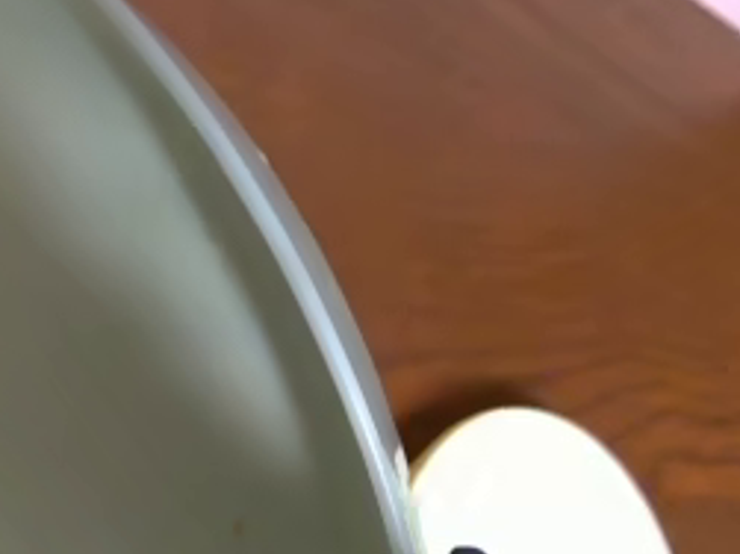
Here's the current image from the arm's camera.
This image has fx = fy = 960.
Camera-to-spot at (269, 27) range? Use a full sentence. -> The camera sees the spot at (269, 27) at a depth of 38.1 centimeters.
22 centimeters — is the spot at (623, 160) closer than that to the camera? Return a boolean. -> False
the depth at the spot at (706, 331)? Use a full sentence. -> From the lens, the spot at (706, 331) is about 54.9 centimeters away.
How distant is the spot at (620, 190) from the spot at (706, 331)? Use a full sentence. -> As the crow flies, the spot at (706, 331) to the spot at (620, 190) is 10.1 centimeters.
